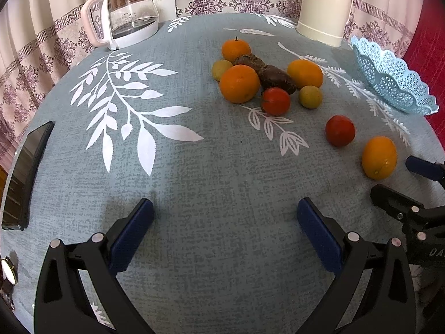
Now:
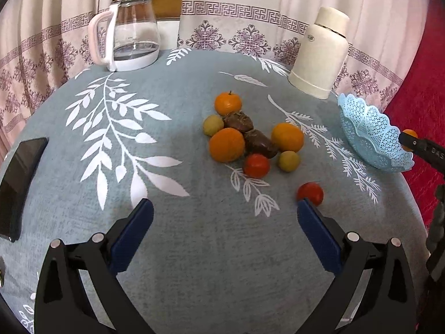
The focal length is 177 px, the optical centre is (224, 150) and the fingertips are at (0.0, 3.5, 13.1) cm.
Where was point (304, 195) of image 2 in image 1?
[334, 131]
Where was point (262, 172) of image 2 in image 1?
[283, 108]
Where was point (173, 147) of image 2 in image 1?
[181, 97]
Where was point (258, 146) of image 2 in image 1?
[274, 81]
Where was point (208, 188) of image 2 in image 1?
[224, 130]
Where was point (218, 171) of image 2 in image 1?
[233, 112]
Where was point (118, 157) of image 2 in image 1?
[124, 117]
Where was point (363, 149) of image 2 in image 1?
[386, 88]
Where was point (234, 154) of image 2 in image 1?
[248, 91]
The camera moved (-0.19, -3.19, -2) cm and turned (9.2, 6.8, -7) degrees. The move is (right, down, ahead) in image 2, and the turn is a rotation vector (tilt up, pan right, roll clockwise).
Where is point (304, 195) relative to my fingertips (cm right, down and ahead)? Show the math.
Same point in image 1: (334, 131)
Lens distortion: too large to triangulate
Depth by eye ≈ 16.4 cm
Right of the camera ≈ 8.3 cm
Down from the camera ≈ 4.6 cm
From the fingertips = (right, down, depth) - fingertips = (8.3, 4.6, 16.4) - (0.0, 3.5, 13.1) = (8.3, 1.1, 3.3) cm
Between the fingers? no
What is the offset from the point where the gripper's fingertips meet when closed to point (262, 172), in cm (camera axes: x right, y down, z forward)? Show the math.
Same point in image 1: (283, 108)
Lens distortion: too large to triangulate
Depth by eye ≈ 18.3 cm
Right of the camera ≈ 4.1 cm
Down from the camera ≈ 2.3 cm
From the fingertips = (right, down, depth) - fingertips = (4.1, 2.3, 18.3) - (0.0, 3.5, 13.1) = (4.1, -1.2, 5.2) cm
Between the fingers? no
